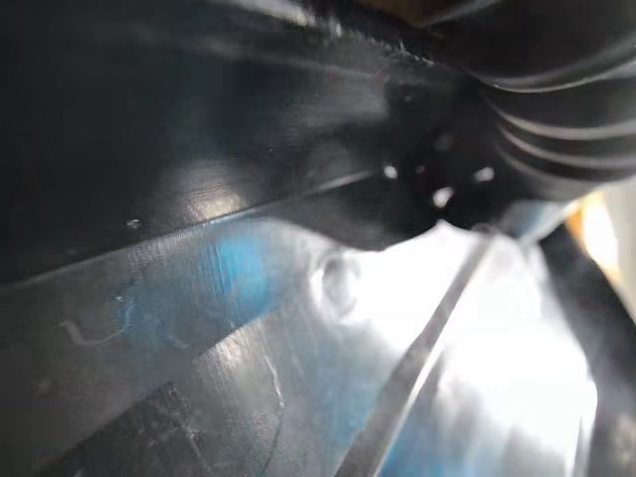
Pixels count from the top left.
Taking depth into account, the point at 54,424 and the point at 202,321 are 3 cm apart.
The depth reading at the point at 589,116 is 6 cm.
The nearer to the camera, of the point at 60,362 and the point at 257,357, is the point at 60,362.
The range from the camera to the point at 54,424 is 5 cm.
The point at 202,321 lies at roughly 7 cm from the camera.
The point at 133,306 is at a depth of 6 cm.
